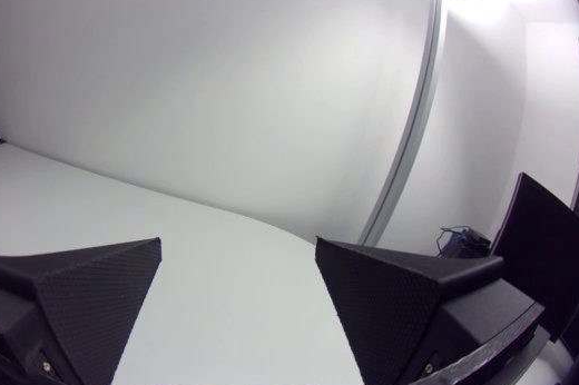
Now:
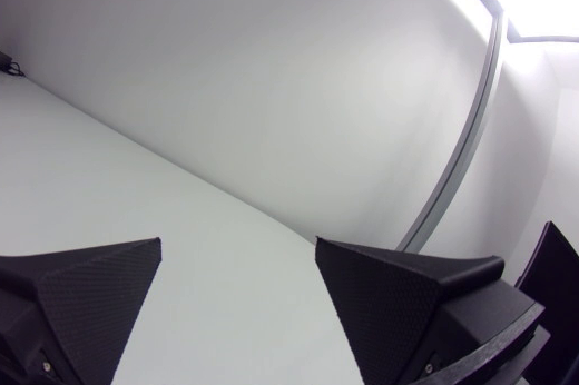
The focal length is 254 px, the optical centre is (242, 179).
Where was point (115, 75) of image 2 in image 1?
[84, 124]
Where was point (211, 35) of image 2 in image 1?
[157, 70]
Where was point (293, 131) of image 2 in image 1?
[250, 140]
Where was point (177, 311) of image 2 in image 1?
[170, 319]
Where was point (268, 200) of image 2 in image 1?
[242, 204]
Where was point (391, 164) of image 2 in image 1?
[349, 147]
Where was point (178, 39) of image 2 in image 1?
[130, 81]
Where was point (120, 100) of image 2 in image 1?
[95, 146]
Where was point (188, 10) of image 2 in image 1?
[132, 51]
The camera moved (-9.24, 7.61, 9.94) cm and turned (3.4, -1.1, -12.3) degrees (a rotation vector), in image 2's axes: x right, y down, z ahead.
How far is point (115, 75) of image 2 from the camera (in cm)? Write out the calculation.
Match in image 1: (84, 124)
Lens distortion: too large to triangulate
Depth ≈ 72.3 cm
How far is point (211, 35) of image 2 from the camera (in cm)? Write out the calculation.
Match in image 1: (157, 70)
Lens distortion: too large to triangulate
Depth ≈ 68.4 cm
